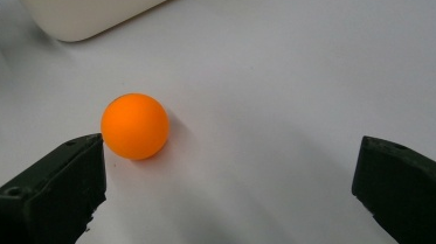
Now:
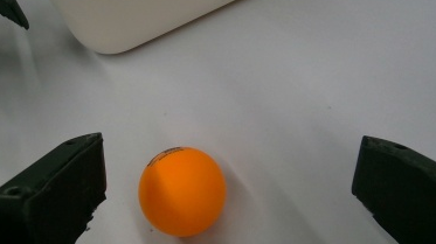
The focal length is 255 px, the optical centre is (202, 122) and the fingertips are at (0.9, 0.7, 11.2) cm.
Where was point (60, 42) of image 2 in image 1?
[24, 34]
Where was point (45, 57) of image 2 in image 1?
[11, 47]
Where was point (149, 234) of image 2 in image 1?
[114, 169]
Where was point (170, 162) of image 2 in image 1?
[123, 104]
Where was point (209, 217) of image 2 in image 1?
[156, 143]
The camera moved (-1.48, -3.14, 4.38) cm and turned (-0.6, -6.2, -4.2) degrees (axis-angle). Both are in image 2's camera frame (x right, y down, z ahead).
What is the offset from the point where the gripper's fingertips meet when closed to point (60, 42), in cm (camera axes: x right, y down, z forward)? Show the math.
Match in image 1: (24, 34)
Lens distortion: small
Without the rotation = (24, 34) rotated by (0.6, 6.2, 4.2) degrees = (68, 26)
Parallax in y = 26 − 42 = -16 px
Pixels from centre = 26 − 122 = -96 px
Depth = (focal length × move down − pixels from centre × move ahead) ÷ parallax = (255 × (-3.14) − (-96) × 4.38) ÷ (-16) = (-800.7 − (-420.48)) ÷ (-16) = -380.22 ÷ (-16) = 23.8 cm
Right of the camera ≈ -13.5 cm
Down from the camera ≈ -7.5 cm
Offset = (right, down, depth) − fingertips = (-13.5, -7.5, 23.8) − (0.9, 0.7, 11.2) = (-14.4, -8.2, 12.6) cm
Would the fingertips close on that exact spot? no
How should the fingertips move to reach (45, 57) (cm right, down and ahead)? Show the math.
Match in image 1: (11, 47)
Lens distortion: small
Without the rotation = (11, 47) rotated by (0.6, 6.2, 4.2) degrees = (56, 37)
Parallax in y = 37 − 57 = -20 px
Pixels from centre = 37 − 122 = -85 px
Depth = (focal length × move down − pixels from centre × move ahead) ÷ parallax = (255 × (-3.14) − (-85) × 4.38) ÷ (-20) = (-800.7 − (-372.3)) ÷ (-20) = -428.4 ÷ (-20) = 21.4 cm
Right of the camera ≈ -13.4 cm
Down from the camera ≈ -5.5 cm
Offset = (right, down, depth) − fingertips = (-13.4, -5.5, 21.4) − (0.9, 0.7, 11.2) = (-14.3, -6.2, 10.2) cm
Would the fingertips close on that exact spot? no
